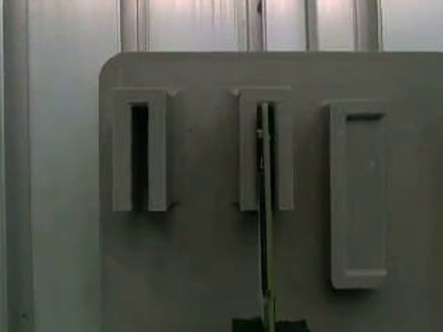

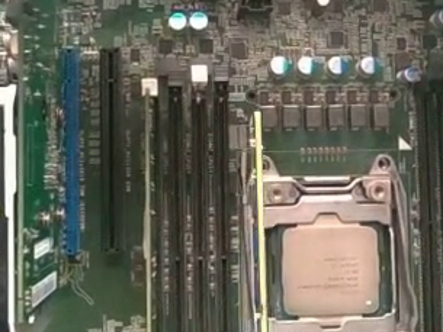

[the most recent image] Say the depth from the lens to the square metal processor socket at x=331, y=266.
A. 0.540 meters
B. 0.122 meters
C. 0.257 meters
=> C.
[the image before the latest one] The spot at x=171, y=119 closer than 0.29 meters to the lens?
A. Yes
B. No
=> A.
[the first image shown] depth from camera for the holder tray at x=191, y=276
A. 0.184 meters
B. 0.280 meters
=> A.
